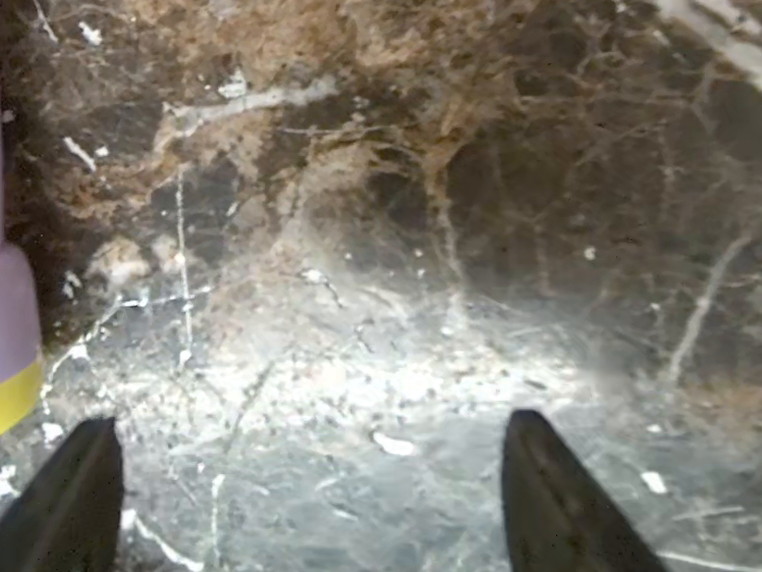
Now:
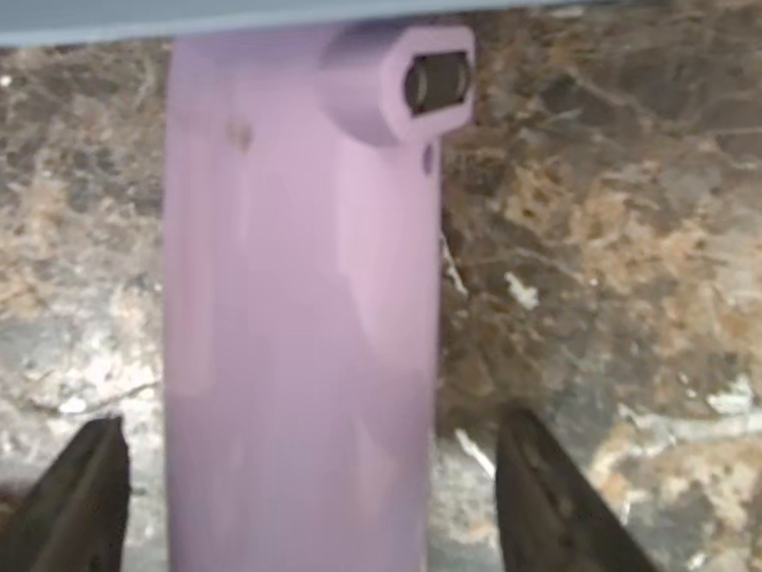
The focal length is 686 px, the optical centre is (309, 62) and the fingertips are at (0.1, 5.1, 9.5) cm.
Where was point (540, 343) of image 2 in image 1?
[107, 67]
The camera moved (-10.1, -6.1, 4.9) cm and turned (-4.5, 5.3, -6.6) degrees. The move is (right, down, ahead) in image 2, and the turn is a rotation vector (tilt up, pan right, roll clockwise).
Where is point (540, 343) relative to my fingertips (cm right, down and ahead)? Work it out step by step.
In image 1: (107, 67)
Lens distortion: small
With the camera's turn undone = (107, 67) rotated by (4.5, -5.3, 6.6) degrees = (39, -15)
Shift in x = 39 − 540 = -501 px
Pixels from centre = 39 − 309 = -270 px
Depth = (focal length × move right − pixels from centre × move ahead) / shift = (686 × (-10.1) − (-270) × 4.9) / (-501) = (-6928.6 − (-1323)) / (-501) = -5605.6 / (-501) = 11.2 cm
Right of the camera ≈ 3.8 cm
Down from the camera ≈ 4.3 cm
From the fingertips = (right, down, depth) − fingertips = (3.8, 4.3, 11.2) − (0.1, 5.1, 9.5) = (3.7, -0.8, 1.7) cm
Would closing now pinch that exact spot? no
